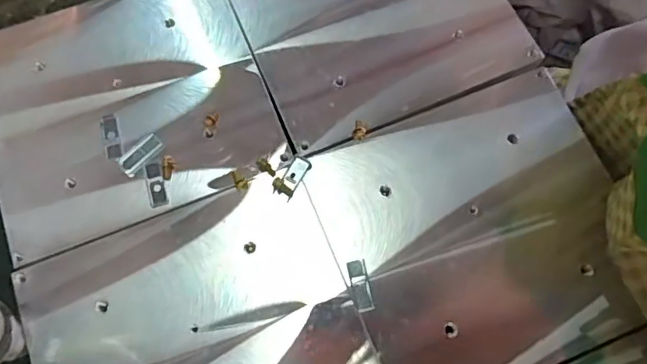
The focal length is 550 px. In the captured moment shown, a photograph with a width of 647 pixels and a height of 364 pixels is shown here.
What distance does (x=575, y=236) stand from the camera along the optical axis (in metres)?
0.308

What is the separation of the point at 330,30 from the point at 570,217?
18.1 centimetres

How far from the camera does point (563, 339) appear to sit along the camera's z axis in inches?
10.94

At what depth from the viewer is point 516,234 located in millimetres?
296

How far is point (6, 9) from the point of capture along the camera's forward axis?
1.334 ft

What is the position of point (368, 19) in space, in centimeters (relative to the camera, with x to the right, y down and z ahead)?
(2.8, -10.2, 33.8)

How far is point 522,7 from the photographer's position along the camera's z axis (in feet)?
3.595

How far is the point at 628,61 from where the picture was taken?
0.309 m

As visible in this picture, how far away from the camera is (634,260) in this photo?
0.243 m

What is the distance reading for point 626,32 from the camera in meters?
0.309

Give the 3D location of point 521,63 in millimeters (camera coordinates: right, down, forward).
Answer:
(118, -71, 323)

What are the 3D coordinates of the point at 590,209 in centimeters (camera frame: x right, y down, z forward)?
(15.2, 1.5, 30.9)

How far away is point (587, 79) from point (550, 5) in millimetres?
850

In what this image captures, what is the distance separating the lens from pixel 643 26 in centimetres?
29.9
